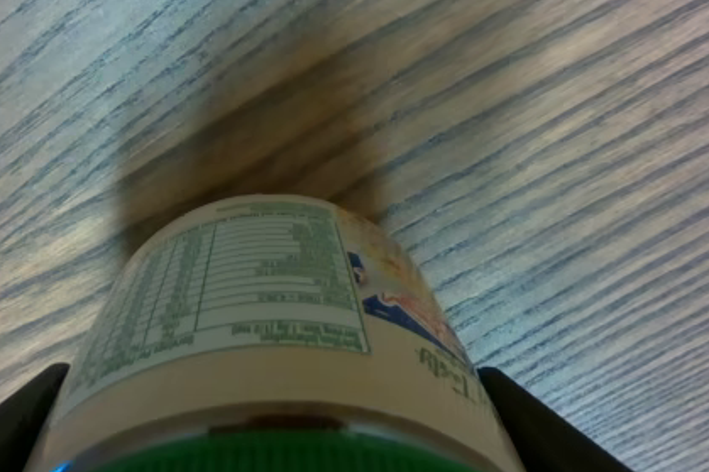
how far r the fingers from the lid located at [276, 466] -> 4.2 cm
